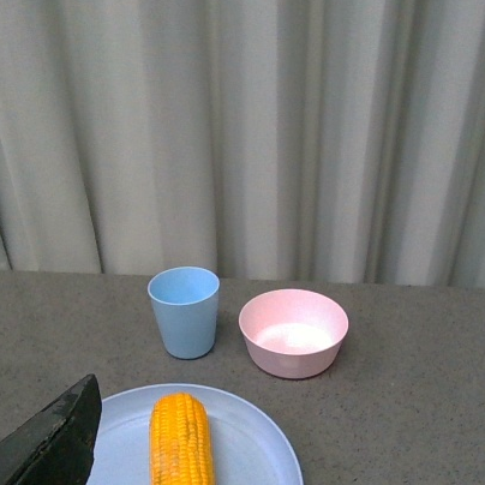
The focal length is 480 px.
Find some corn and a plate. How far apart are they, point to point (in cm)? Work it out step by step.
Corn: at (179, 430), depth ≈ 37.6 cm
Plate: at (259, 480), depth ≈ 38.8 cm
Offset in the image plane ≈ 7.8 cm
Depth offset = 38.8 - 37.6 = 1.2 cm
Total distance = √(offset in the image plane² + depth offset²) = √(7.8² + 1.2²) = 7.9 cm
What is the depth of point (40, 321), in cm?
60.2
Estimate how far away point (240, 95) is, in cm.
58.0
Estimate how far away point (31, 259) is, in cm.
71.1
